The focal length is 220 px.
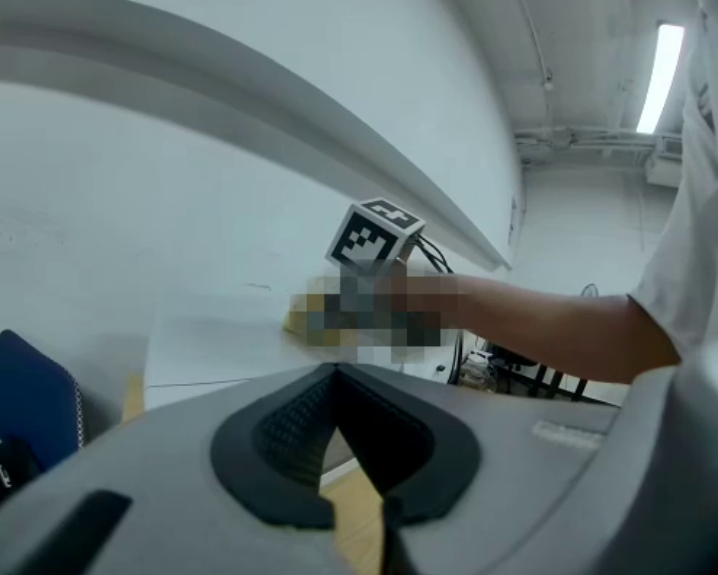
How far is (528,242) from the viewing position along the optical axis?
2.870 meters

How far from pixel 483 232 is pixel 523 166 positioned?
2.500m

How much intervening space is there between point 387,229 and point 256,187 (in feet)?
1.544

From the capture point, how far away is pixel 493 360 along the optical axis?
2.074 meters

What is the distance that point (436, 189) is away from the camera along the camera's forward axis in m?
0.869

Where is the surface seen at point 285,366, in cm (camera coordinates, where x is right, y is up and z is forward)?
(-8.3, -9.3, 24.3)

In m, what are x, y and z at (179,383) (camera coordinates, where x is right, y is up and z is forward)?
(-0.155, -0.091, 0.152)

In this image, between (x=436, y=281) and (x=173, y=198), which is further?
(x=173, y=198)

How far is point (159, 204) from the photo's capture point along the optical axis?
34.6 centimetres

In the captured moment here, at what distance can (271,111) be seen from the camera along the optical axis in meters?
0.454

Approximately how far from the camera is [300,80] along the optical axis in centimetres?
35.6

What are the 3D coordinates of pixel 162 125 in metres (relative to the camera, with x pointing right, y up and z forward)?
(-0.434, 0.355, 0.292)

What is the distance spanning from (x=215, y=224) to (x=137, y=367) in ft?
1.381

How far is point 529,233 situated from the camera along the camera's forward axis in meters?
2.850

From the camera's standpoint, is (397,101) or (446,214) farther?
(446,214)

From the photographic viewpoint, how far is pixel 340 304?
24.1cm

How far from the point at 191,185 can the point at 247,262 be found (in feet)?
0.795

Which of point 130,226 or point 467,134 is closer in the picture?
point 130,226

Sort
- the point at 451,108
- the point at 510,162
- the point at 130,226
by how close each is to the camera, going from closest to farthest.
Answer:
the point at 130,226
the point at 451,108
the point at 510,162

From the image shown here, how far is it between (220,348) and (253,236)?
0.381m

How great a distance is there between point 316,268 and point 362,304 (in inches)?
19.60

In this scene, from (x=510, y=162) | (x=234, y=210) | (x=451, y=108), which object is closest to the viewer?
(x=234, y=210)

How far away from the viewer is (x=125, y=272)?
32.8 centimetres
